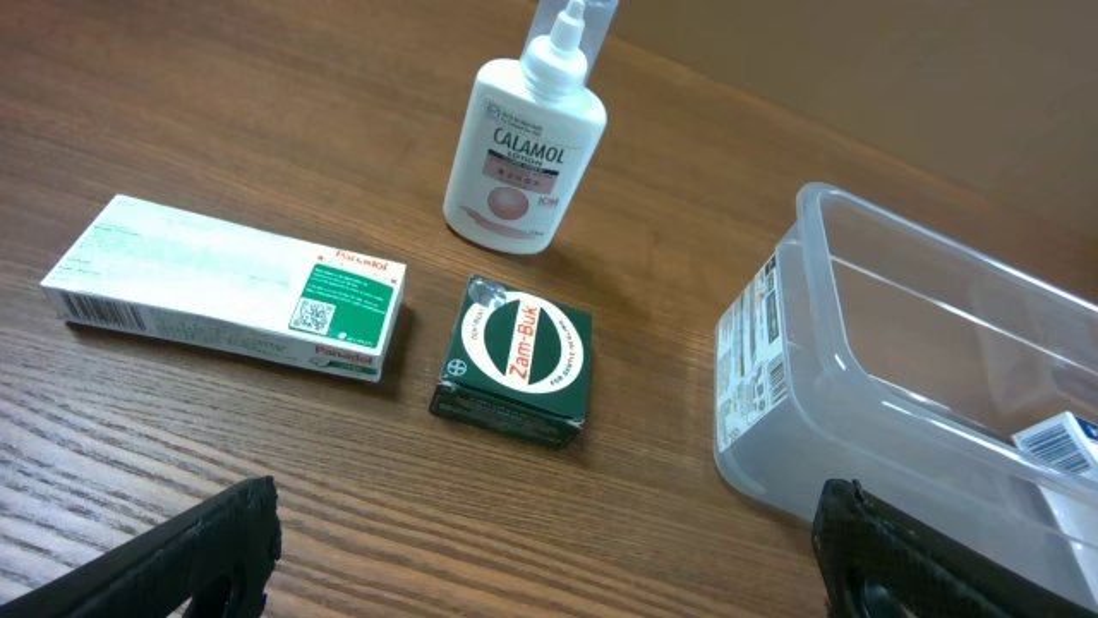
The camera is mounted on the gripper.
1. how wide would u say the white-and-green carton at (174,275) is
2 inches
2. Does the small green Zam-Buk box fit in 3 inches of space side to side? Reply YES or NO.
YES
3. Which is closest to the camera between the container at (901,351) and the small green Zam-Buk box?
The small green Zam-Buk box
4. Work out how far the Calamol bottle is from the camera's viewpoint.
10 inches
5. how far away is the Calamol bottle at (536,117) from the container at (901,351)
10 inches
